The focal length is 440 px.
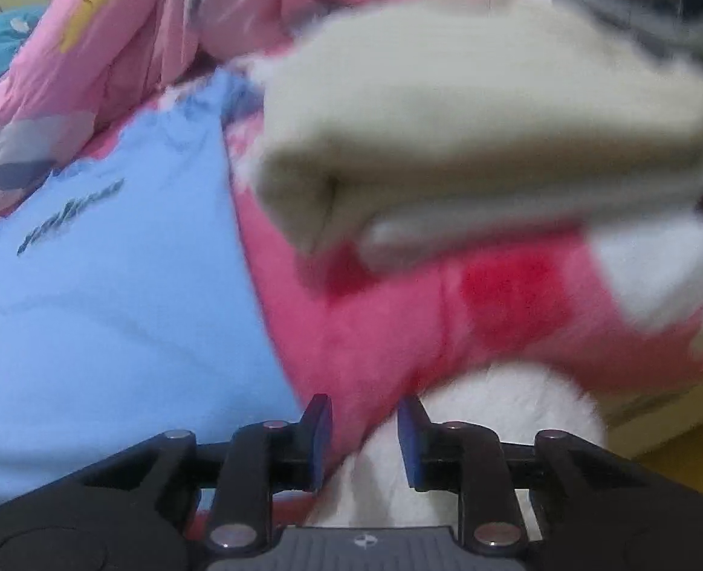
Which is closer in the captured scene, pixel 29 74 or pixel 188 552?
pixel 188 552

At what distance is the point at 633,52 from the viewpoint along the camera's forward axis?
211mm

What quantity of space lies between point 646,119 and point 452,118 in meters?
0.09

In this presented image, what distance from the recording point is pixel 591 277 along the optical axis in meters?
0.18

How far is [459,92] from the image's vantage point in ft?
0.57

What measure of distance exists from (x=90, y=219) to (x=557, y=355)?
16.43 inches

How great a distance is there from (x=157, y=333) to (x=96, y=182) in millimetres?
358

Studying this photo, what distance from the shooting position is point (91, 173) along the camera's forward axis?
514mm

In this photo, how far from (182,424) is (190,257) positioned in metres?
0.11

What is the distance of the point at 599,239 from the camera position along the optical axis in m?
0.18

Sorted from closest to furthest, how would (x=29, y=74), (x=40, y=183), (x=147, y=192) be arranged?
1. (x=147, y=192)
2. (x=29, y=74)
3. (x=40, y=183)

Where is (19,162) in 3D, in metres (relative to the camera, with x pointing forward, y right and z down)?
(0.538, -0.507, -0.190)

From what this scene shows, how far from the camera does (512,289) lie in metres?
0.18

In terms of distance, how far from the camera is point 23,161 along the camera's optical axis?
0.54 m

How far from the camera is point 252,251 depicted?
0.803 ft

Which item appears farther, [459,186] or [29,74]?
[29,74]

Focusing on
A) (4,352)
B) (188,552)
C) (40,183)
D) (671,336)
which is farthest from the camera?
(40,183)

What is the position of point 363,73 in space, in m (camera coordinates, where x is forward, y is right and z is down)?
(0.198, 0.005, -0.100)

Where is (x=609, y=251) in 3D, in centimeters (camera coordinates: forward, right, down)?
(18.2, 11.7, -1.6)

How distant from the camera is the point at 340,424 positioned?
17.4cm

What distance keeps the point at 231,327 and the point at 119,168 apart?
37.1 cm

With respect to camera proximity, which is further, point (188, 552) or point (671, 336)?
point (671, 336)

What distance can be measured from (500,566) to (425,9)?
0.35m
